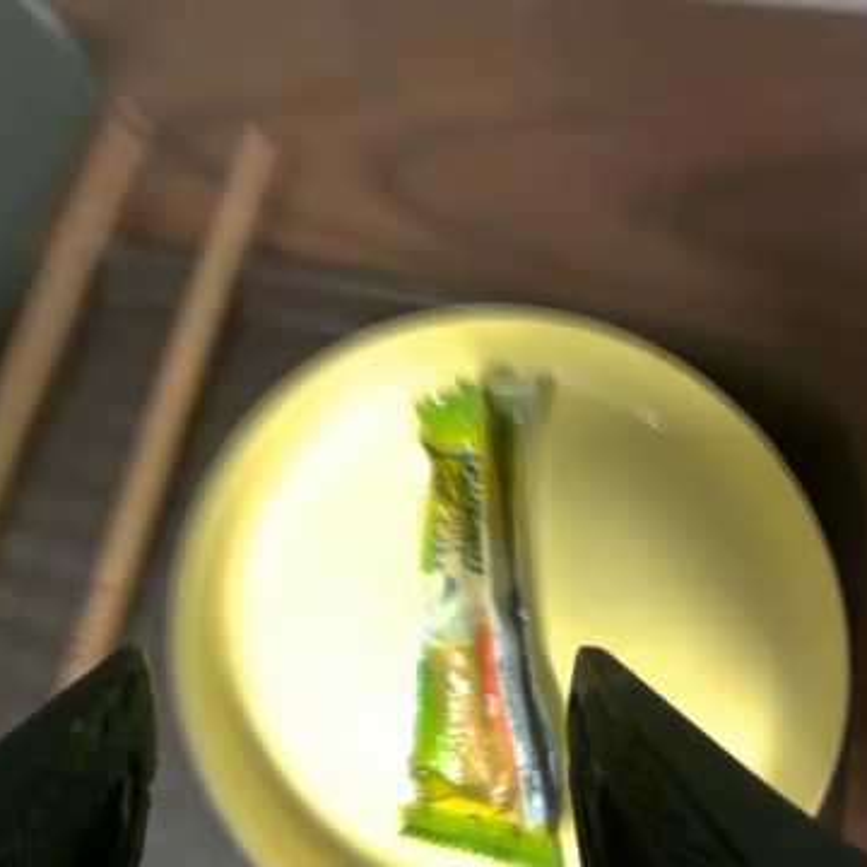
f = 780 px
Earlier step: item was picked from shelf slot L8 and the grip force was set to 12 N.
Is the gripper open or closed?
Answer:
The gripper is open.
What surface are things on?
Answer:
They are on a dark brown surface that looks like wood.
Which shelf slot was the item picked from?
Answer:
Slot L8
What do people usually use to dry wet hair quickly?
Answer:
A hair dryer
Still short of the green-and-orange wrapper located at column 478, row 632 after the jaws advance 20 cm straight ahead? Return a boolean.
Answer:
False
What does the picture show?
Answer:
A shiny, narrow packet, mostly green with some red, lies in a round yellow dish between two dark gripper fingers, with two wooden sticks off to the left.
